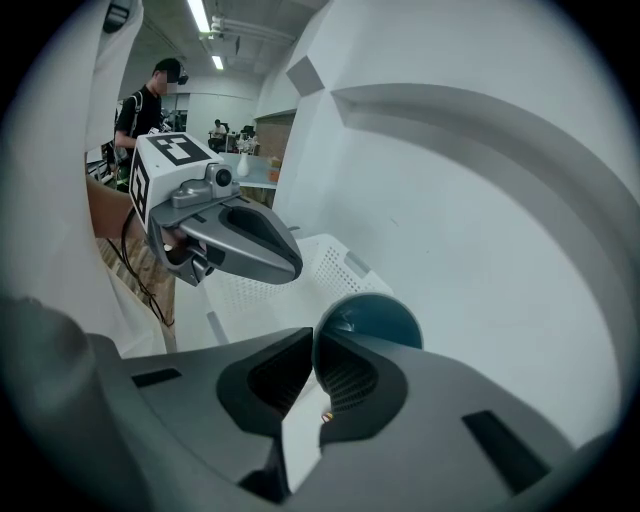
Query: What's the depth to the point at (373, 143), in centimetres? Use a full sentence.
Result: The distance between the lens and the point at (373, 143) is 59.0 cm.
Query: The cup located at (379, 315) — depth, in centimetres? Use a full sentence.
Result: From the viewpoint of this photo, the cup located at (379, 315) is 12.2 cm away.
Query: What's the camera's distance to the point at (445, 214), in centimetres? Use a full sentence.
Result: In this image, the depth of the point at (445, 214) is roughly 37.8 cm.
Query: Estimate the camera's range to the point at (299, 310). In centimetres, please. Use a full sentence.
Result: The camera is separated from the point at (299, 310) by 45.1 cm.
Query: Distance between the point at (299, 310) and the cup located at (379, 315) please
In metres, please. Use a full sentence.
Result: The estimated distance from the cup located at (379, 315) to the point at (299, 310) is 0.372 m.
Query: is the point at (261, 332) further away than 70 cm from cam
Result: no
